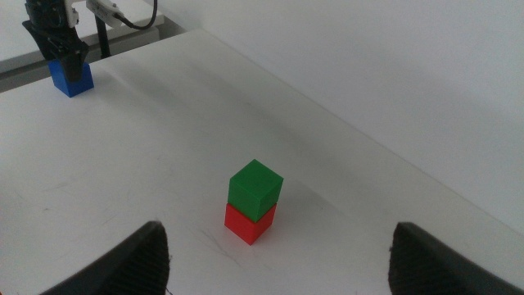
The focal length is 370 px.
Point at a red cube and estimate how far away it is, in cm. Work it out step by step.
Position in the image: (248, 229)
Edge pixels: (224, 223), (270, 224)
Apparent span = sqrt((270 - 224)**2 + (224 - 223)**2) = 46 px
Real span ~ 6.7 cm
Depth = focal length * real span / apparent span = 370 * 6.7 / 46 = 53.9 cm
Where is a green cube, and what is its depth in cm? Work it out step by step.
Position in the image: (255, 183)
Edge pixels: (239, 210), (269, 169)
Apparent span = sqrt((269 - 239)**2 + (210 - 169)**2) = 51 px
Real span ~ 6.9 cm
Depth = focal length * real span / apparent span = 370 * 6.9 / 51 = 50.1 cm
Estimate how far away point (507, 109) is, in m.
0.541
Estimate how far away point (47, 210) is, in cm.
53.1
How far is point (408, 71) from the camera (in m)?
0.620
